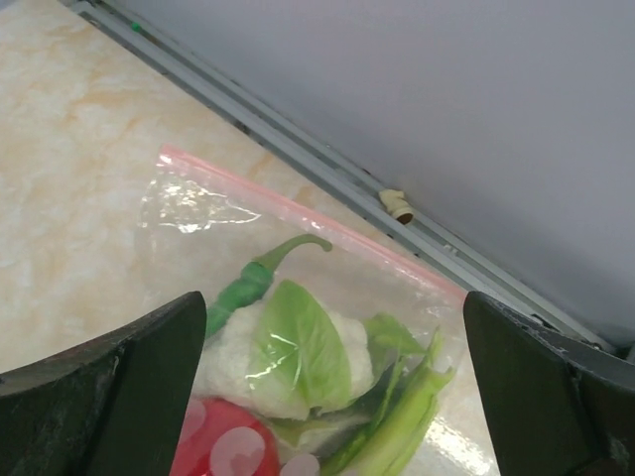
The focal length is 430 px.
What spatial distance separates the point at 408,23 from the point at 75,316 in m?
0.333

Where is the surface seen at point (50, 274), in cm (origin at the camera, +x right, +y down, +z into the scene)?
(-22.0, 3.0, 36.6)

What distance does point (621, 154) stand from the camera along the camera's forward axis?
243 millimetres

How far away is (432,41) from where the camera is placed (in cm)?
27.4

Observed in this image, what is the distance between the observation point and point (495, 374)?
0.117 meters

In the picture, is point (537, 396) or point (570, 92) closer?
point (537, 396)

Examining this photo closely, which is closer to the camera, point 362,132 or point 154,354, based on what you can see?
point 154,354

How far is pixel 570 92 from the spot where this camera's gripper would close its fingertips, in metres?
0.195

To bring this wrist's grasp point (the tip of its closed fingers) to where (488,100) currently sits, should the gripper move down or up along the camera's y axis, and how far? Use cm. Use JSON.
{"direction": "up", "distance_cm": 11.4}

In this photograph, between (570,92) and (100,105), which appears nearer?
(570,92)

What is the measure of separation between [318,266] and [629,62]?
0.840ft

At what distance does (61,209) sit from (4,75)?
0.560 feet

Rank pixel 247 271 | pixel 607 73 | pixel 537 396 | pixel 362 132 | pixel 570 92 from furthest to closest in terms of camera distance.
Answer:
pixel 362 132, pixel 247 271, pixel 570 92, pixel 607 73, pixel 537 396

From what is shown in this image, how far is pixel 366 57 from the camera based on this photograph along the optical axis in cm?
32.4

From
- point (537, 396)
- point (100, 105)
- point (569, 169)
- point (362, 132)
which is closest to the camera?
point (537, 396)

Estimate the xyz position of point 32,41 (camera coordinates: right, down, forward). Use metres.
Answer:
(-0.295, -0.204, 0.463)

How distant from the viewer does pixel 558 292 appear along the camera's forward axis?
38.7cm

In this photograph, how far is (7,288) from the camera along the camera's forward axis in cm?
36.1

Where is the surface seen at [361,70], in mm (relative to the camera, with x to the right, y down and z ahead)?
(36, -133, 340)

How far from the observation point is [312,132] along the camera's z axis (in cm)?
45.2

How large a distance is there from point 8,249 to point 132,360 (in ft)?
1.155

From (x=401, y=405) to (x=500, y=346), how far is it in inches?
8.40

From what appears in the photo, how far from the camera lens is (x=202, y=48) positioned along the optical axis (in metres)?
0.473

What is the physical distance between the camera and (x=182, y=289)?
1.193ft

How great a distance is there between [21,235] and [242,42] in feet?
0.861

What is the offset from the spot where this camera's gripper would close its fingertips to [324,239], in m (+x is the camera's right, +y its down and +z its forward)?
(0.001, -0.020, 0.235)

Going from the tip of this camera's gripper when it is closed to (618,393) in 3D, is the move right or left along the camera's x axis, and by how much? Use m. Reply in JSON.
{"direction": "right", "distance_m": 0.042}
